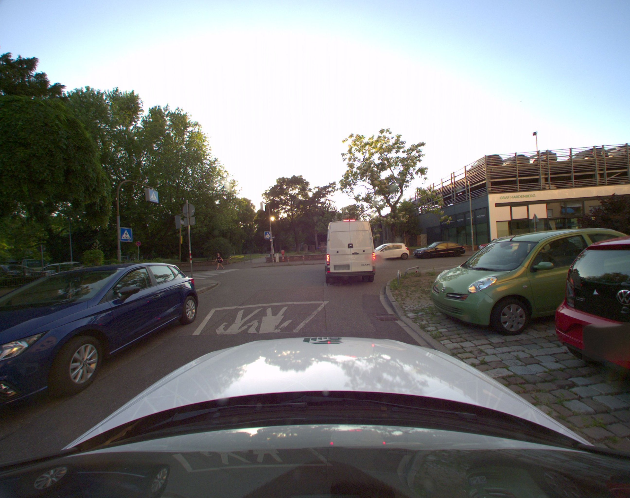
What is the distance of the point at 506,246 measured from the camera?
14.7 feet

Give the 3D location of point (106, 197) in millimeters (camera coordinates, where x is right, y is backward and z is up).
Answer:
(-6630, -7351, 1539)

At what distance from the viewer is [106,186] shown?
7188 mm

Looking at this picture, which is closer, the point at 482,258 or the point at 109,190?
the point at 482,258

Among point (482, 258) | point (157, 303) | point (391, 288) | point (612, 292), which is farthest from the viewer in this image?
point (391, 288)

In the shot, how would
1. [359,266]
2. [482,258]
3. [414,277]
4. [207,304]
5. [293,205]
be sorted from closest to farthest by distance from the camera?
[482,258], [207,304], [359,266], [414,277], [293,205]

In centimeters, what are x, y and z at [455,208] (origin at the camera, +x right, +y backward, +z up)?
(1715, -2977, 486)

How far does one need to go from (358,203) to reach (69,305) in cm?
2251

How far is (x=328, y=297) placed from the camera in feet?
24.3

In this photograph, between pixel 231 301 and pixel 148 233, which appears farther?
pixel 148 233

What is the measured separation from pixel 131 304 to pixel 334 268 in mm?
6478

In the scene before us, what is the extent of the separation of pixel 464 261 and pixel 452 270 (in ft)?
1.90

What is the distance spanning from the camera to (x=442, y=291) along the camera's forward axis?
14.8 ft

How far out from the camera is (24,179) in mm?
5588

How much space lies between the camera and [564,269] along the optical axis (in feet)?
9.13

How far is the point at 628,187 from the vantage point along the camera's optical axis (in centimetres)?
2323

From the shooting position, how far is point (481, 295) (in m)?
3.81

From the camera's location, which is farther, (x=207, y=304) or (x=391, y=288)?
(x=391, y=288)

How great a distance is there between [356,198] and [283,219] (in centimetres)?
2130

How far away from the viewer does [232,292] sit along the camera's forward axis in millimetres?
9063

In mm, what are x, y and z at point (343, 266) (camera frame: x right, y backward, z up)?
(913, -9124, -722)

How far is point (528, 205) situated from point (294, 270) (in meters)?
24.7

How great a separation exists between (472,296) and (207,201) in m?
30.0
